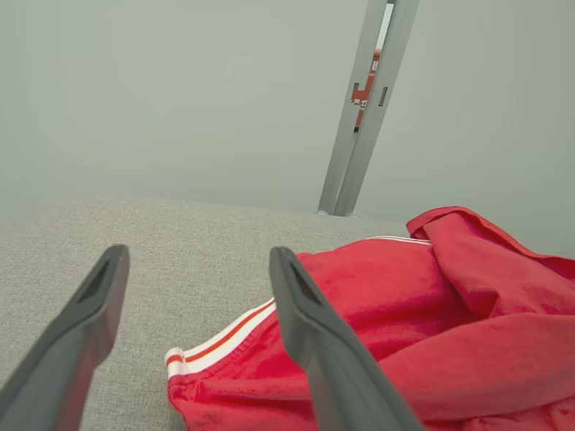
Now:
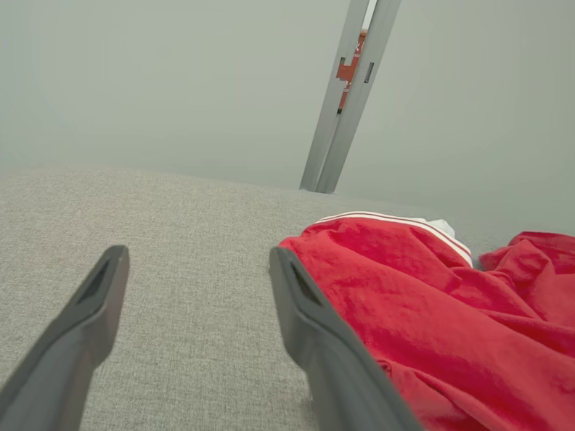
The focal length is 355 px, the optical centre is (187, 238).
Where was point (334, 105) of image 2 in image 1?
[351, 124]
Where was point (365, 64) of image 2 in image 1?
[379, 87]
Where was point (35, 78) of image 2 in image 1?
[60, 112]
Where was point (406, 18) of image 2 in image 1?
[417, 43]
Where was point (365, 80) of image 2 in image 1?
[380, 104]
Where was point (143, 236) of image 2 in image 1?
[172, 265]
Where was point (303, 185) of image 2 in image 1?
[320, 207]
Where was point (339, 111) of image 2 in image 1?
[356, 129]
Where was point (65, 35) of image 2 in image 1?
[89, 72]
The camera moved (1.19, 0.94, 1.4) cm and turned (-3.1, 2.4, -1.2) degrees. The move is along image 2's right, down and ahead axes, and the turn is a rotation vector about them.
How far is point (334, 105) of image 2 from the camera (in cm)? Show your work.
Match in image 1: (351, 124)
Lens distortion: small
With the camera's turn undone = (351, 124) rotated by (3.1, -2.4, 1.2) degrees = (339, 108)
Parallax in x = 339 - 334 = 5 px, too small to triangulate
Depth by eye ~ 67.2 cm
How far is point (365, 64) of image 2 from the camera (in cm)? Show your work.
Match in image 1: (379, 87)
Lens distortion: small
With the camera's turn undone = (379, 87) rotated by (3.1, -2.4, 1.2) degrees = (368, 71)
Parallax in y = 71 - 64 = 7 px, too small to triangulate
Depth by eye ~ 63.1 cm
